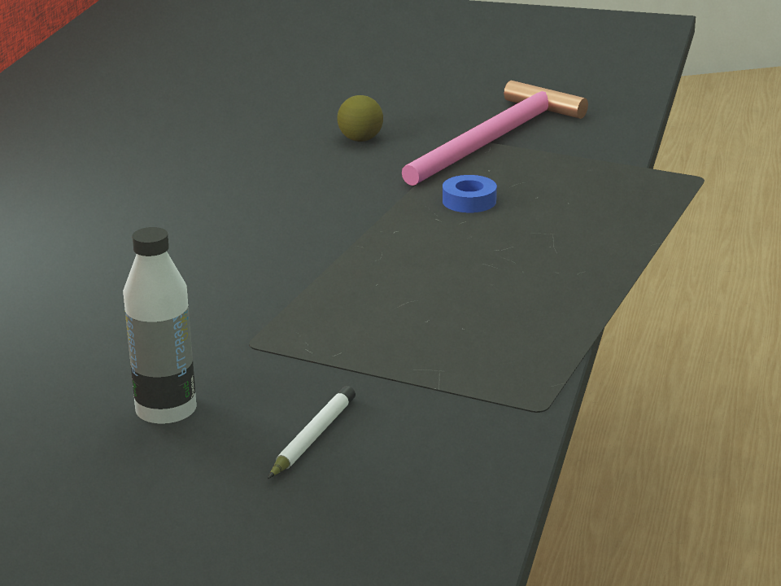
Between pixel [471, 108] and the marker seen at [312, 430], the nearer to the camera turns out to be the marker seen at [312, 430].
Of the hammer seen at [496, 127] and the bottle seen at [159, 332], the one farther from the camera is the hammer.
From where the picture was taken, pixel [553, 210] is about 1.80 metres away.
